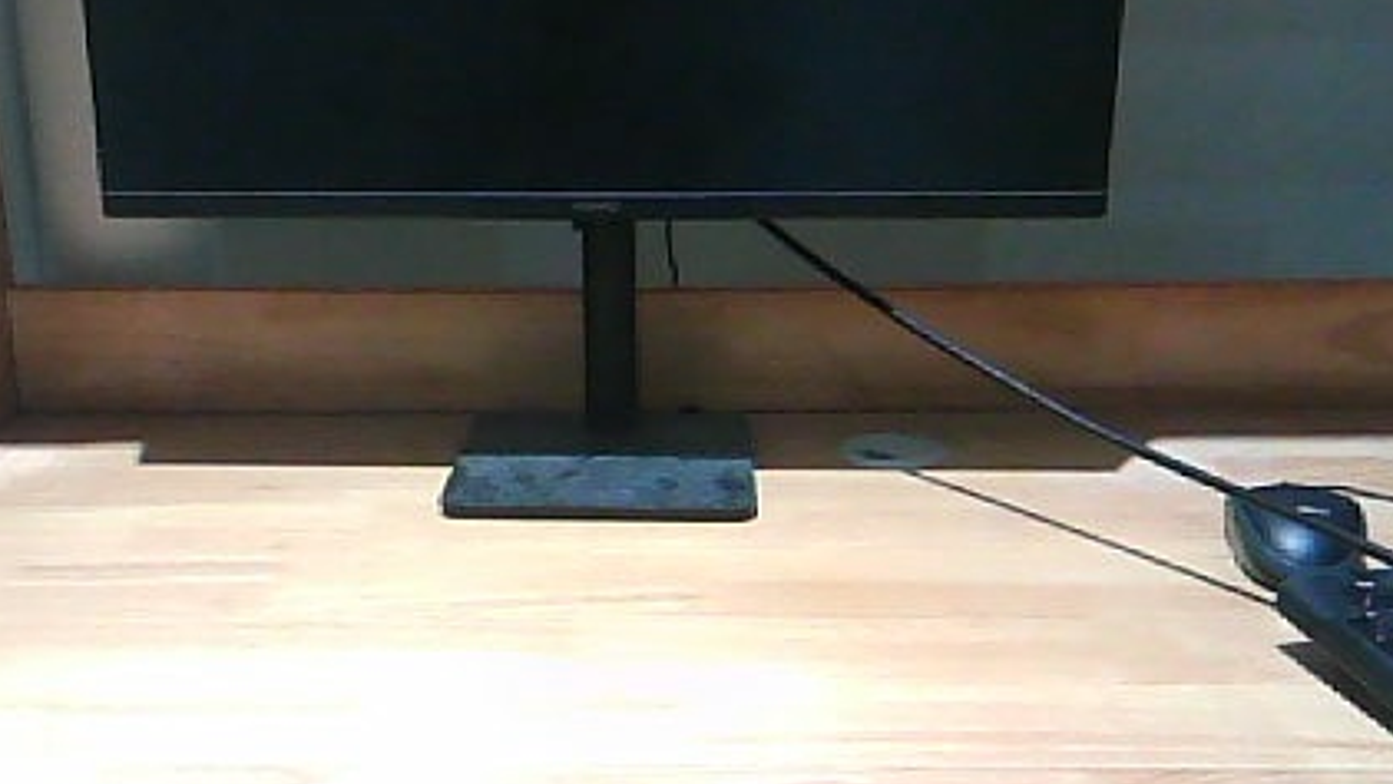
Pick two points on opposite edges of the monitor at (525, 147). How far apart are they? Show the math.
Real size ≈ 51.8 cm
Edges: (100, 147), (1106, 147)
Size in the image = 1106 − 100 = 1006 px
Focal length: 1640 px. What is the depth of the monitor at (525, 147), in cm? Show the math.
Depth = focal length × real size / size in the image = 1640 × 51.8 / 1006 = 84.4 cm
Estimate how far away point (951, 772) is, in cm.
61.4
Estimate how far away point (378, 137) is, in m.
0.854
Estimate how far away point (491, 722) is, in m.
0.652
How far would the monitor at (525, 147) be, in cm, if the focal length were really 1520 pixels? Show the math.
Depth = focal length × real size / size in the image = 1520 × 51.8 / 1006 = 78.3 cm
